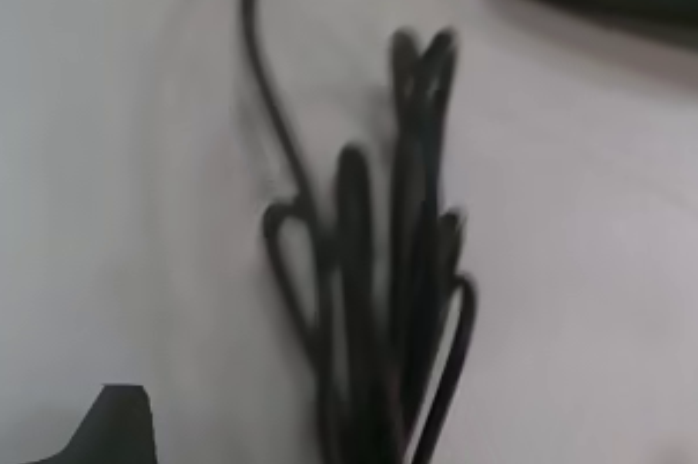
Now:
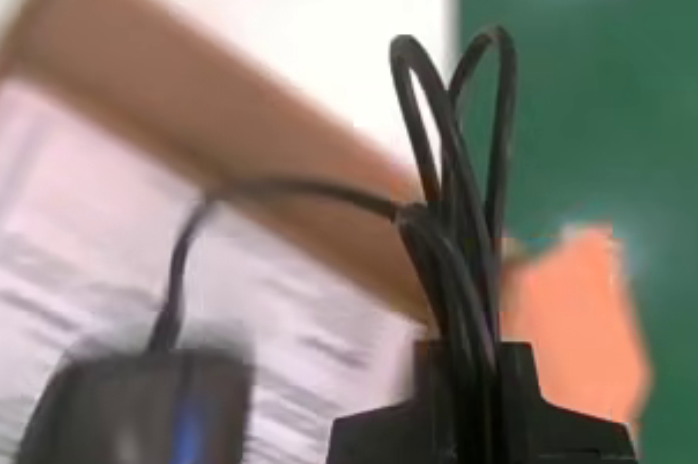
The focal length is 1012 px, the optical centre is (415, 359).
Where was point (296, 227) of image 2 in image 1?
out of view
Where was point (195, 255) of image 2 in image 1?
out of view
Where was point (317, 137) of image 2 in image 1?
out of view
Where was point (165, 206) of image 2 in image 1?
out of view
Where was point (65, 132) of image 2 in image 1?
out of view
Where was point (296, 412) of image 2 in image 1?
out of view
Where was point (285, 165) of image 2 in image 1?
out of view
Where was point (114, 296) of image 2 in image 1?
out of view
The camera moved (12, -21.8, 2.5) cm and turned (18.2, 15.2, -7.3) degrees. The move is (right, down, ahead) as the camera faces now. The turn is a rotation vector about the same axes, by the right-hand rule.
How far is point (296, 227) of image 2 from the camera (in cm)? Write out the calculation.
Same point in image 1: out of view, so can't triangulate
Estimated depth: about 34.0 cm
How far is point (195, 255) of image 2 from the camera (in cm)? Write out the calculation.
Same point in image 1: out of view, so can't triangulate
Estimated depth: about 32.0 cm
